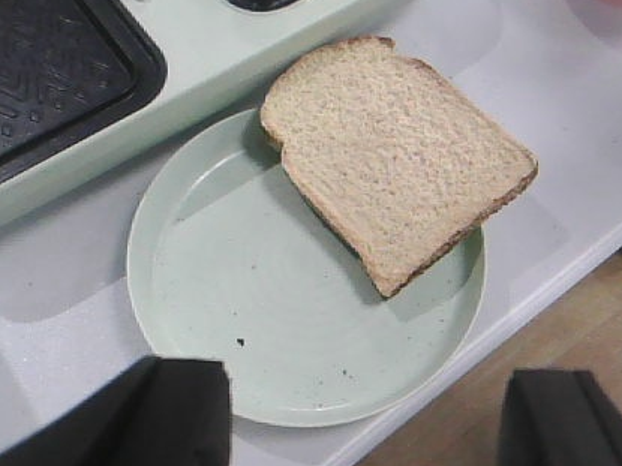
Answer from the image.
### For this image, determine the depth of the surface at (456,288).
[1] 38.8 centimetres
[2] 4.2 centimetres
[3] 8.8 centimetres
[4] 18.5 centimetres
[1] 38.8 centimetres

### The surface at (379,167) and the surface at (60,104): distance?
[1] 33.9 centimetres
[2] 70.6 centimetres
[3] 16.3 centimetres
[3] 16.3 centimetres

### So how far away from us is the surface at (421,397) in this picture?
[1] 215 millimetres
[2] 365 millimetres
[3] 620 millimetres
[2] 365 millimetres

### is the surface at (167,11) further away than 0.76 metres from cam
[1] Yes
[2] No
[2] No

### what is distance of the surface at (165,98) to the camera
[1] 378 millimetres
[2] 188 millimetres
[1] 378 millimetres

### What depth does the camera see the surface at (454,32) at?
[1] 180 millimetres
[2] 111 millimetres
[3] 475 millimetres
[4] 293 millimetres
[3] 475 millimetres

